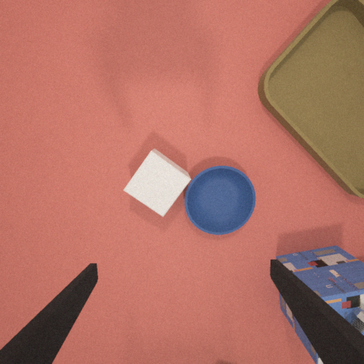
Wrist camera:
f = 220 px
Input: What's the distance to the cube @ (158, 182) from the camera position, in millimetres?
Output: That's 205 mm.
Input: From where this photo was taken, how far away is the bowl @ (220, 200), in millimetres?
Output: Around 255 mm.
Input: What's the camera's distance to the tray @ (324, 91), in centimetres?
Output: Looks like 23.8 cm.
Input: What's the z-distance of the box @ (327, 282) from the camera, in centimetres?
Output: Depth: 22.0 cm.
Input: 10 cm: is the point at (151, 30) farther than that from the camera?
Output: yes
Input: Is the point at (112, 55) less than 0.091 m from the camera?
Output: no
